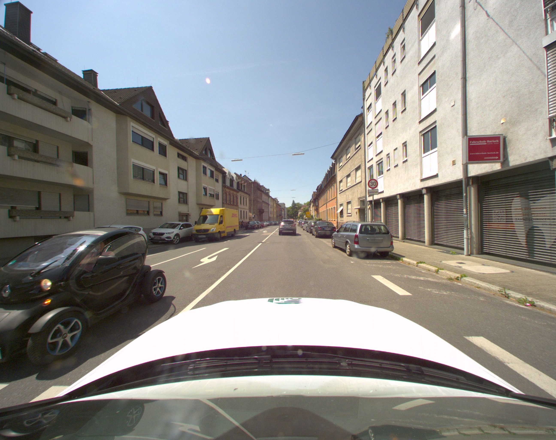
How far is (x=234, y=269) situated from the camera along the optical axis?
6.64m

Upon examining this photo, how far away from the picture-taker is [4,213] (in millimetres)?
9190

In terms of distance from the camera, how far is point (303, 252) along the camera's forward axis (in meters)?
9.71

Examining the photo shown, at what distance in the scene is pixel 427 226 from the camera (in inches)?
384

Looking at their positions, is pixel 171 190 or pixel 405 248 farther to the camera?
pixel 171 190

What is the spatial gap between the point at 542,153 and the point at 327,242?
1018 centimetres

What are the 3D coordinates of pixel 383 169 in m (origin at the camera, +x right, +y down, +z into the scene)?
(6.90, -3.32, 14.10)

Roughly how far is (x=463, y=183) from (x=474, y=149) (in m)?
1.60

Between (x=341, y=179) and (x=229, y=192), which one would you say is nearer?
(x=341, y=179)

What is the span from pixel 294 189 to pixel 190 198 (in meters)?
31.2

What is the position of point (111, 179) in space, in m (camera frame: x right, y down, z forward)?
(-12.16, -2.79, 14.85)

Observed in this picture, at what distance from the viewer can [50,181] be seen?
429 inches

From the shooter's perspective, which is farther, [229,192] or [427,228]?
[229,192]

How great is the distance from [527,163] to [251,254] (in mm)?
9254

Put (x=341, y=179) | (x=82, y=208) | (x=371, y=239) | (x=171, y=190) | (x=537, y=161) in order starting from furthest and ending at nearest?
(x=341, y=179), (x=171, y=190), (x=82, y=208), (x=371, y=239), (x=537, y=161)

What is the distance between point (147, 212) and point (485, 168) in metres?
21.8

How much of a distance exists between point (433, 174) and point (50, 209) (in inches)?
799

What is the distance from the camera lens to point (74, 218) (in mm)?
12046

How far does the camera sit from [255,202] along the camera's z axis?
64.2 m

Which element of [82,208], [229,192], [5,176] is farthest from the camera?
[229,192]

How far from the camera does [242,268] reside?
664 cm

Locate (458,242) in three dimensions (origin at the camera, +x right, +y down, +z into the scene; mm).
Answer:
(7128, 932, 8415)

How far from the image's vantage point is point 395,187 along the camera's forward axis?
492 inches
